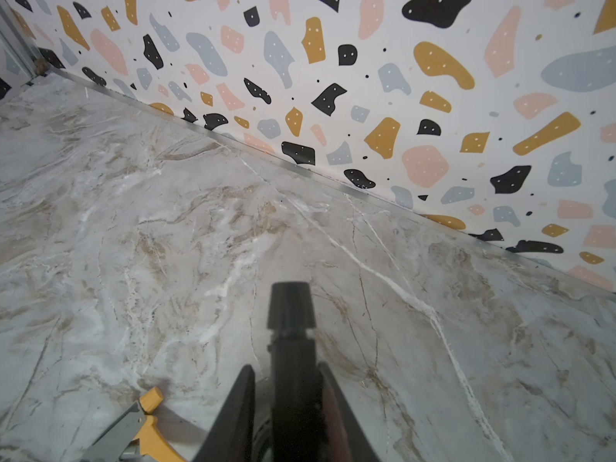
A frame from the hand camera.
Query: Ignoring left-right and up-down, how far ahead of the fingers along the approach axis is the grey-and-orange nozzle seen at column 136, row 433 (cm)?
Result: 5.9 centimetres
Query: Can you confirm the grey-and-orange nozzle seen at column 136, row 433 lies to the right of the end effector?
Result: No
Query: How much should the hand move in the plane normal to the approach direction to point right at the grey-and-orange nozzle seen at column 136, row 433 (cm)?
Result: Left: 12.4 centimetres, then down: 14.9 centimetres
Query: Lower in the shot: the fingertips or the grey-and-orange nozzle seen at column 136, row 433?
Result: The grey-and-orange nozzle seen at column 136, row 433
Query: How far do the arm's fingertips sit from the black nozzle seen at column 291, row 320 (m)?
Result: 0.030 metres
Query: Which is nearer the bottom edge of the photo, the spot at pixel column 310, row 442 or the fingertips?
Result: The spot at pixel column 310, row 442
